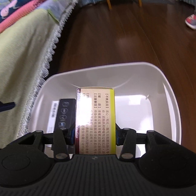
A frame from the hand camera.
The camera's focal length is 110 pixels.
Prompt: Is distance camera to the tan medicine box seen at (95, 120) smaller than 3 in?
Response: no

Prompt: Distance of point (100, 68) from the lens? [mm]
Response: 229 mm

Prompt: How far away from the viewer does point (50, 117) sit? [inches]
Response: 9.8 in

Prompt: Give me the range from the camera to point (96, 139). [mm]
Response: 98 mm

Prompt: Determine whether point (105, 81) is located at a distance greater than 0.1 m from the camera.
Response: yes

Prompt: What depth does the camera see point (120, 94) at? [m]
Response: 0.284 m

